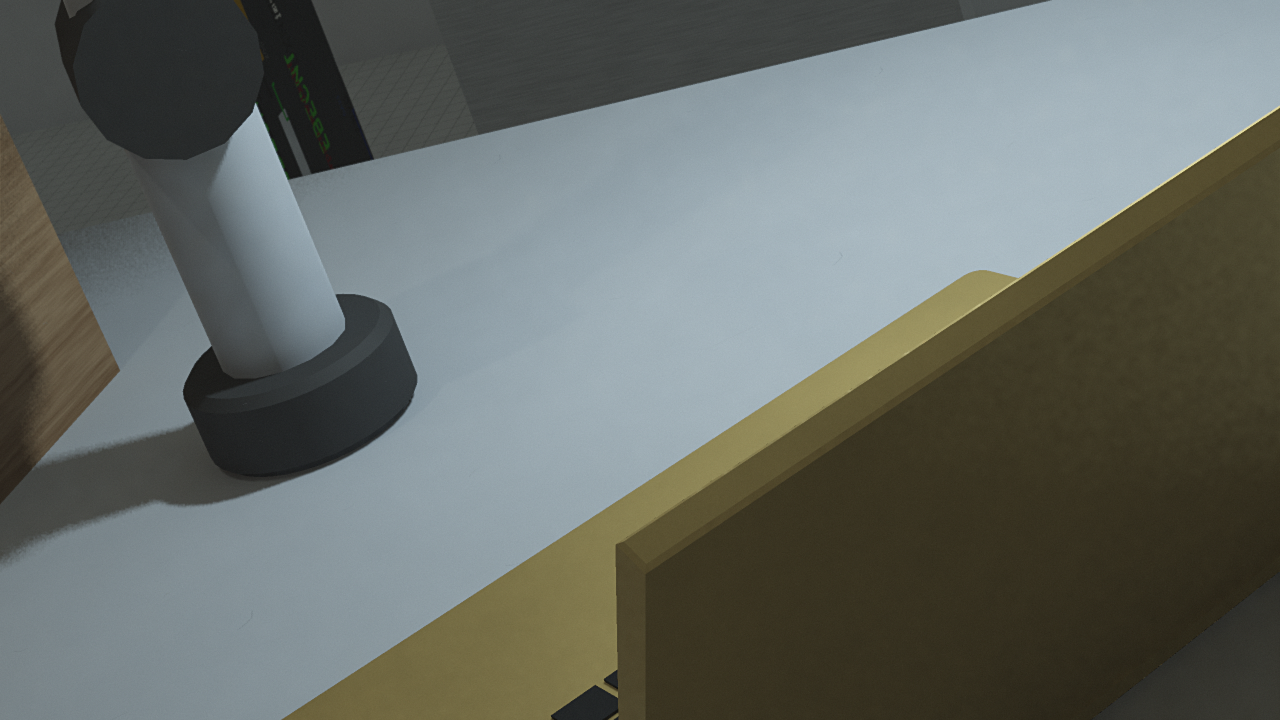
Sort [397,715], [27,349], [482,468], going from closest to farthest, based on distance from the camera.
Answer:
[397,715] → [482,468] → [27,349]

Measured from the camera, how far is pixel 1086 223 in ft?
2.782

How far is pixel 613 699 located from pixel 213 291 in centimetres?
28.3

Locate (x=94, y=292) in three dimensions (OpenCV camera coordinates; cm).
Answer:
(-26.2, -3.2, 111.7)

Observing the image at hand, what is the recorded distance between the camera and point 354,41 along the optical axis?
13.145 feet

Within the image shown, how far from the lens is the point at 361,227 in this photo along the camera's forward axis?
1.081 m

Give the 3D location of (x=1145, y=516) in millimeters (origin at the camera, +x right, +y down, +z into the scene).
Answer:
(116, 36, 533)

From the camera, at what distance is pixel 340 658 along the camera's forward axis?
741 millimetres

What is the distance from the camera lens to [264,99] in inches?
110.37

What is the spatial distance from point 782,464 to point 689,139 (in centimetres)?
65.6

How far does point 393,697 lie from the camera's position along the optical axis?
0.687m

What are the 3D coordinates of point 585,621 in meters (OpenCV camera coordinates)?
(-0.016, 0.078, 0.691)

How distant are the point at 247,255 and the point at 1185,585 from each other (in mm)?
398

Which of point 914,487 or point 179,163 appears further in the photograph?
point 179,163

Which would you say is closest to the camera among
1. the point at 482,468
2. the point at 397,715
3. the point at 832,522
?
the point at 832,522

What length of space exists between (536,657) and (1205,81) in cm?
40.6

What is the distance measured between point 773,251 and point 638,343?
73 millimetres

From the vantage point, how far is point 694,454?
29.95 inches

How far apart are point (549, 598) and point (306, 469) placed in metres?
0.192

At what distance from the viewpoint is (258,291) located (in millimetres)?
855

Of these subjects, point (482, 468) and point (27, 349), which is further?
point (27, 349)

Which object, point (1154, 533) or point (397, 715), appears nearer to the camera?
point (1154, 533)

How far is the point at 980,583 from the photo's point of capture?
49.1 cm
